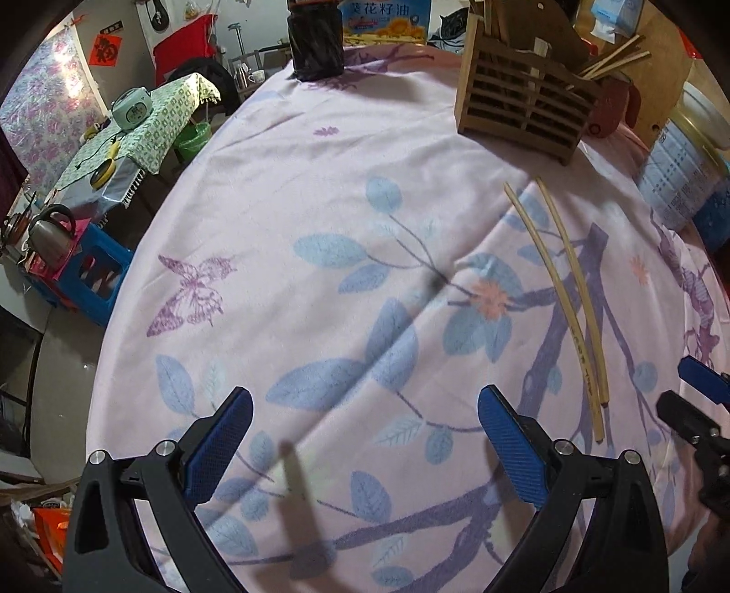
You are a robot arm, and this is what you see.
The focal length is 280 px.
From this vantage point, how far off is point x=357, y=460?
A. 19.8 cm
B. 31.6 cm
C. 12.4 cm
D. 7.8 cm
C
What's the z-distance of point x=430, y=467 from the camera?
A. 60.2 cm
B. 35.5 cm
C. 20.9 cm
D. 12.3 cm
D
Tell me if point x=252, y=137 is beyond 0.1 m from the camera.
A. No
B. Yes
B
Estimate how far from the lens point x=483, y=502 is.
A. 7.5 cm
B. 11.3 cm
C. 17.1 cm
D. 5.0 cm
B
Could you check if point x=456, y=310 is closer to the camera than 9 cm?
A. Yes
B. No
B
